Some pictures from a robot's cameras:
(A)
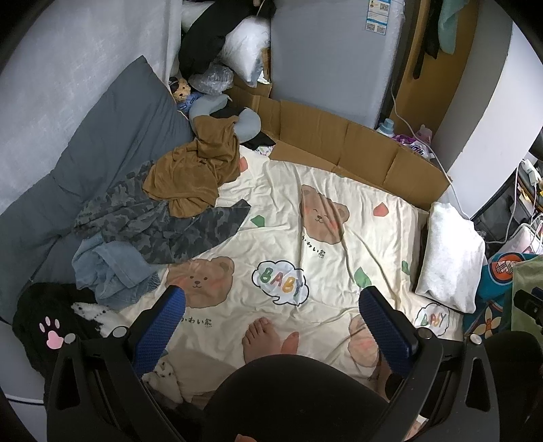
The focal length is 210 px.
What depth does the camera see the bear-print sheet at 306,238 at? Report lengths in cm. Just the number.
63.1
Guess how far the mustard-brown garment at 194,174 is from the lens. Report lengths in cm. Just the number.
64.9
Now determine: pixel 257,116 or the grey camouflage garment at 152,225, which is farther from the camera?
pixel 257,116
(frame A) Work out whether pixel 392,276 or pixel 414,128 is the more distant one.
pixel 414,128
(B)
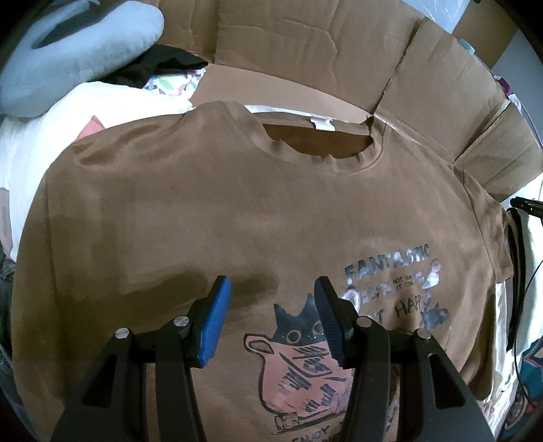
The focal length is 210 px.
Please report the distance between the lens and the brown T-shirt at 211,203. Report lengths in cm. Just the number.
15.6
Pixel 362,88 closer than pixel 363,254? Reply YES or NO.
NO.
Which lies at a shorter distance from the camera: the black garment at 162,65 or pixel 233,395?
pixel 233,395
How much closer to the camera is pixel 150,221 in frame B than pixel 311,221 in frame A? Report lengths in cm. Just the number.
53.2
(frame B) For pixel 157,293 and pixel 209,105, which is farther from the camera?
pixel 209,105
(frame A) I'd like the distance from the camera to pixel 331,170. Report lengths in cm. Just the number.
81.2
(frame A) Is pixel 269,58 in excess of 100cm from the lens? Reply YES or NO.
NO.
